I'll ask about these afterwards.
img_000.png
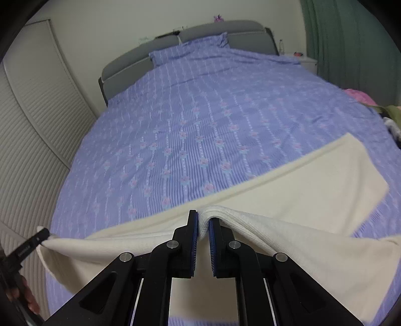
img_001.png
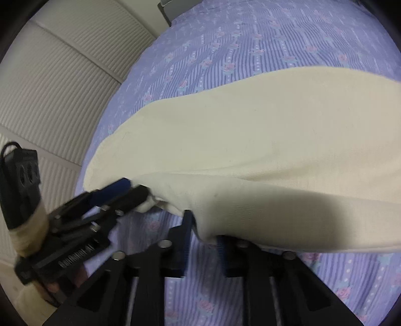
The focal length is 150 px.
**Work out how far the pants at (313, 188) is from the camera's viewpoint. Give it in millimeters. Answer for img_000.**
267

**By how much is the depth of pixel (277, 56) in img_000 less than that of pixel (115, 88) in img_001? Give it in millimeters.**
195

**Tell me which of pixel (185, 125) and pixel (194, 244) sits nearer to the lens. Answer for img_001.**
pixel (194, 244)

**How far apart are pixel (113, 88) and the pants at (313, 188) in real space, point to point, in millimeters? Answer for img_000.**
1692

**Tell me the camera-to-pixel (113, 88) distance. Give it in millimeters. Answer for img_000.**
1186

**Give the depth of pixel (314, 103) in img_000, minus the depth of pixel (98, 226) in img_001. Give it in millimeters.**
337

